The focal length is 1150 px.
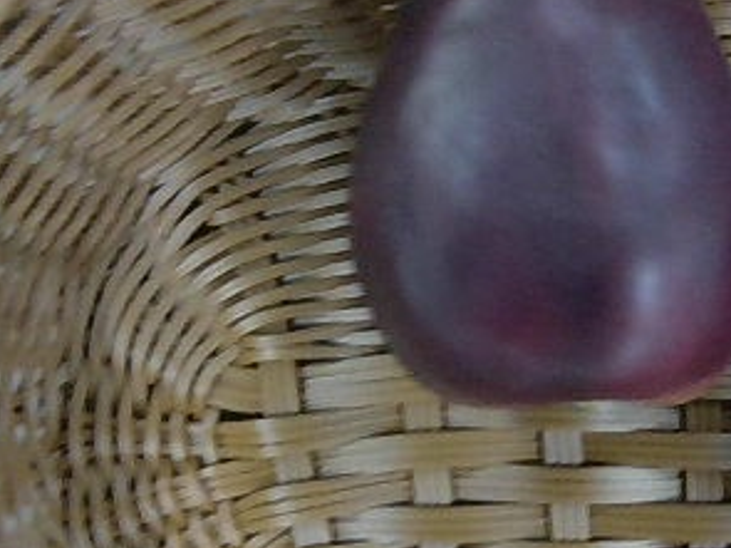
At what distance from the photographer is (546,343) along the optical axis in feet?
0.631

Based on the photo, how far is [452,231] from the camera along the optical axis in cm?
19.9

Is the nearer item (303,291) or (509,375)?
(509,375)

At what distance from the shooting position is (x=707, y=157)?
18.3cm

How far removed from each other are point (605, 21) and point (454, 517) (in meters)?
0.123

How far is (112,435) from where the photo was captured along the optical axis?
273 mm

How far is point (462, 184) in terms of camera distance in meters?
0.198

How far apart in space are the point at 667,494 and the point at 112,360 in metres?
0.130

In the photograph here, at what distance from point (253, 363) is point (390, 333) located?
0.062m

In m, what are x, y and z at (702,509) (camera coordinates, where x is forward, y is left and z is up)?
(0.253, -0.076, -0.053)

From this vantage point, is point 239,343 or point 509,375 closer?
point 509,375

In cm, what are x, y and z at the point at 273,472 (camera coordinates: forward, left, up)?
(26.8, 2.1, -4.6)

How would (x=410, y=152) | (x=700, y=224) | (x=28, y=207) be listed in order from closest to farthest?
(x=700, y=224) → (x=410, y=152) → (x=28, y=207)

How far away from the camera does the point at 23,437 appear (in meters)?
0.270

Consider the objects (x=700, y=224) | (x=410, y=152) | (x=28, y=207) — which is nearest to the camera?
(x=700, y=224)

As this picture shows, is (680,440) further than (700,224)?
Yes

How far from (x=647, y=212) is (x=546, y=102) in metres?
0.025

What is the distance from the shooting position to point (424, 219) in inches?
7.95

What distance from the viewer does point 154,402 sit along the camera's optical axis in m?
0.270

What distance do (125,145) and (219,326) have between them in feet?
0.147

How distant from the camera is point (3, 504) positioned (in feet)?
0.874

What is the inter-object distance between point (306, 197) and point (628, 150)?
0.324 feet

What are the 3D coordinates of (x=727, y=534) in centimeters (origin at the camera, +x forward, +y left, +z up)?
(25.2, -8.2, -5.9)
